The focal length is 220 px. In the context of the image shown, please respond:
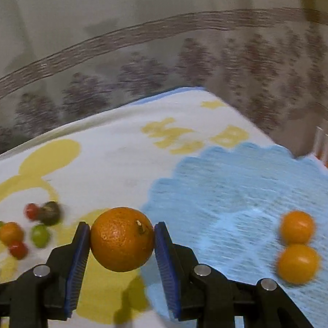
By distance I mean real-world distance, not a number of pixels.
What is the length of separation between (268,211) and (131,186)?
0.187 m

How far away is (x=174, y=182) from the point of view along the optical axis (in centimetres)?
23.3

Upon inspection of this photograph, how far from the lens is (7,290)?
5.4 cm

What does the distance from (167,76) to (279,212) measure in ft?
1.547

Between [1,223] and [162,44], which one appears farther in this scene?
[162,44]

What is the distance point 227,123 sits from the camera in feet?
1.263

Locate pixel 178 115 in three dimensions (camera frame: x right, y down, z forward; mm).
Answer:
(29, -93, 423)

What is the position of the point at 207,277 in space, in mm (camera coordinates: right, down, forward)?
(17, 40, 72)

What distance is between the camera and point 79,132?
0.483m

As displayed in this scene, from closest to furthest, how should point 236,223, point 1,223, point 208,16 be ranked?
1. point 236,223
2. point 1,223
3. point 208,16

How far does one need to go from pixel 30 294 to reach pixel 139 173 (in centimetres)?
27.8

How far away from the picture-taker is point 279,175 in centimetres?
23.9

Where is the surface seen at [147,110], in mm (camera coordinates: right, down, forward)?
(-32, -111, 456)

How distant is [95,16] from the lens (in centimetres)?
43.1

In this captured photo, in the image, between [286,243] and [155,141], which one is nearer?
[286,243]

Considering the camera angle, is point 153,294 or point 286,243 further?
point 286,243

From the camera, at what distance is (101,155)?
389mm

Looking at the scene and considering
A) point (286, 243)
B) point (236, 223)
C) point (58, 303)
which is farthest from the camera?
point (236, 223)

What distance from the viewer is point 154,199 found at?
21.1 centimetres

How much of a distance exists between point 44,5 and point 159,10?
10.97 inches

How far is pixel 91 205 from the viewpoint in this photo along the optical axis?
30.3cm

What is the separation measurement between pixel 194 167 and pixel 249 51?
18.58 inches

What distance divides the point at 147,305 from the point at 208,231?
100 millimetres
